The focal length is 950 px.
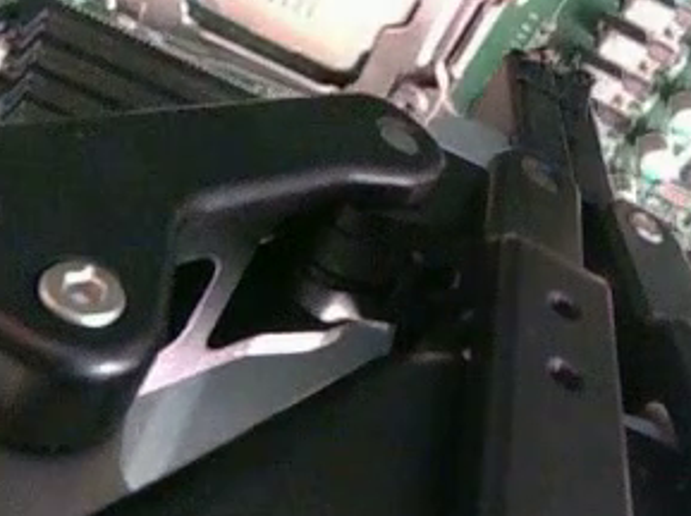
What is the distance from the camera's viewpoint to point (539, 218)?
0.11m

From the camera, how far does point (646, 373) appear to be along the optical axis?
0.10 m

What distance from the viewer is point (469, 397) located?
82 millimetres

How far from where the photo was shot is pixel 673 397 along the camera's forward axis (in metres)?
0.09

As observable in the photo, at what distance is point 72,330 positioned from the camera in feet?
0.24

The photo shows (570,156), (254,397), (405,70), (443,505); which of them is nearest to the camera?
(443,505)

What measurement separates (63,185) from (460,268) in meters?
0.04

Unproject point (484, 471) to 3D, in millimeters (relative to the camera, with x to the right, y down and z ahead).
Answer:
(10, 16, 70)

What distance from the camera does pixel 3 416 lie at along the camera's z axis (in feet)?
0.24

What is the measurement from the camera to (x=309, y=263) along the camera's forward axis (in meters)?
0.11

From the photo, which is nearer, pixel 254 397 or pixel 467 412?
pixel 467 412

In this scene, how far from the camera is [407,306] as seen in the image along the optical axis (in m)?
0.11

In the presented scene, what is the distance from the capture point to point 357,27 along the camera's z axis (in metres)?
0.21

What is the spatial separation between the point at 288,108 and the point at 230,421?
14.1 cm

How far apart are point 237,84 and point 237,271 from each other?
14.0 cm

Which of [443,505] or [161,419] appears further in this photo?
[161,419]

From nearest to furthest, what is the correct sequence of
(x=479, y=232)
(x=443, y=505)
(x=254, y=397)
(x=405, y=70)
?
(x=443, y=505) → (x=479, y=232) → (x=405, y=70) → (x=254, y=397)

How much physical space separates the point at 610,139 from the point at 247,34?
0.294 ft

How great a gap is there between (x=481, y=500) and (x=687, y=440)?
29 mm

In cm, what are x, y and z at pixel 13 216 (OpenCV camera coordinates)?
(-2.6, -0.4, 7.9)

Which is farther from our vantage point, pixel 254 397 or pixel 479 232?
pixel 254 397

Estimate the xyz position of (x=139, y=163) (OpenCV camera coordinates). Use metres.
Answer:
(-0.019, -0.009, 0.091)
